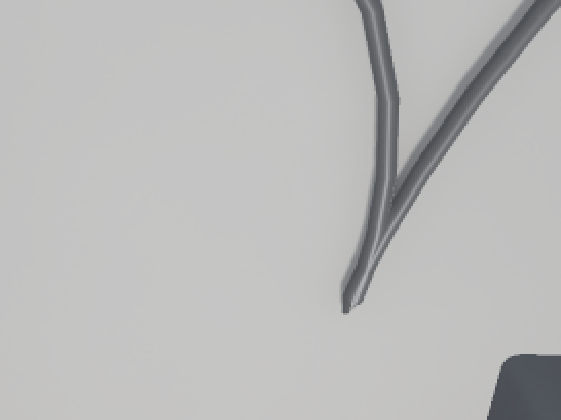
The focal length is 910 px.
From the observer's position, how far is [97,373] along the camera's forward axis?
0.165 metres

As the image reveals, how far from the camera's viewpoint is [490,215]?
0.523 feet

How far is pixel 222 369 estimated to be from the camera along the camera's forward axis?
168 mm

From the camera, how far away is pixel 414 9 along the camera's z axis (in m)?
0.141

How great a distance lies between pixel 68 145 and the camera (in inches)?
5.65

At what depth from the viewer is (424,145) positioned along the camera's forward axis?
15.2 centimetres

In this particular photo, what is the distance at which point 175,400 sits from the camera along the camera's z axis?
6.68 inches

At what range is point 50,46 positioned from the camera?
0.136 m
